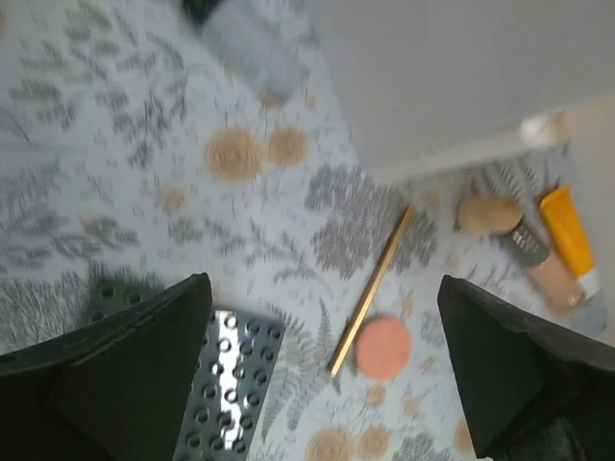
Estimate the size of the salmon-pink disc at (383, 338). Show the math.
True size ≈ 5.2 cm
Endpoints: (383, 316), (383, 379)
Apparent size = 379 − 316 = 63 px
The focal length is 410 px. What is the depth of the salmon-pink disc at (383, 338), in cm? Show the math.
Depth = focal length × true size / apparent size = 410 × 5.2 / 63 = 33.8 cm
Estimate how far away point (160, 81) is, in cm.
27.4
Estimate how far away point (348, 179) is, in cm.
33.2
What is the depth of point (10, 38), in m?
0.239
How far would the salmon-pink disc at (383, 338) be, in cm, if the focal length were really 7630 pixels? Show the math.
Depth = focal length × true size / apparent size = 7630 × 5.2 / 63 = 629.8 cm
